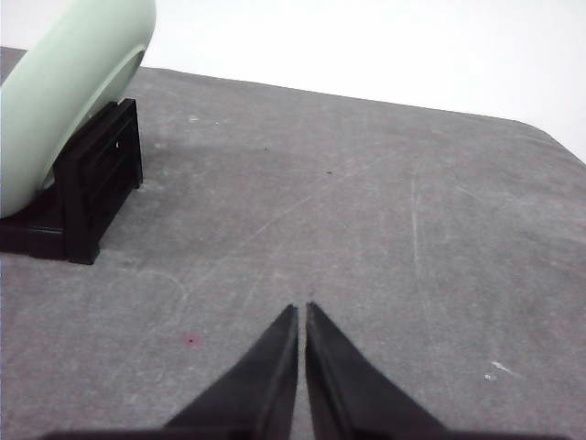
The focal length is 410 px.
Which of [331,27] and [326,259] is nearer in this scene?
[326,259]

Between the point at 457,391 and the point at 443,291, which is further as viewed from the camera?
the point at 443,291

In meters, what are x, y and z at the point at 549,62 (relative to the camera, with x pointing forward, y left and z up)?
(0.650, -0.389, 0.244)

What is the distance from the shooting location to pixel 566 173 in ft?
1.773

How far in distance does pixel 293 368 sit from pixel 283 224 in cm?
25.8

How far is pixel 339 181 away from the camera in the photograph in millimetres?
433

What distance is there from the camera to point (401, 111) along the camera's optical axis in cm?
66.3

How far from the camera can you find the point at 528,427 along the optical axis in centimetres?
22.9

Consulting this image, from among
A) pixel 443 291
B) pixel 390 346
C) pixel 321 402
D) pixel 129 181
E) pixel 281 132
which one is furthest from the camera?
pixel 281 132

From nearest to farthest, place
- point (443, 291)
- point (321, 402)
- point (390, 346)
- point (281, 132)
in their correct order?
point (321, 402) < point (390, 346) < point (443, 291) < point (281, 132)

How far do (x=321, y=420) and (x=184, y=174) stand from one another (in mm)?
343

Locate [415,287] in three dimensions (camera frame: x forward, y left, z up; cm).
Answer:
(31.2, -8.6, -5.2)

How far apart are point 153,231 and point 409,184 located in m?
0.269

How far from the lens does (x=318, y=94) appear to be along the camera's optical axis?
26.34 inches

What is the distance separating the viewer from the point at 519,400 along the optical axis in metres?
0.243

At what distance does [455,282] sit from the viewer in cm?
32.3

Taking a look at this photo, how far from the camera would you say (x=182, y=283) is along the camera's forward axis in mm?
280

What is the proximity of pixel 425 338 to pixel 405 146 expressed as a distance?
0.324 m

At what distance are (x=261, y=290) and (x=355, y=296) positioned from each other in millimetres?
67

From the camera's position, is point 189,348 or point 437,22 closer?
point 189,348

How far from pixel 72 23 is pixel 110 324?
0.533 ft

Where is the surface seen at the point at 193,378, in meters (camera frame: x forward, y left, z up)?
(0.224, 0.058, -0.086)

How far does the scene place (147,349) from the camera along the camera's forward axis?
0.235 m
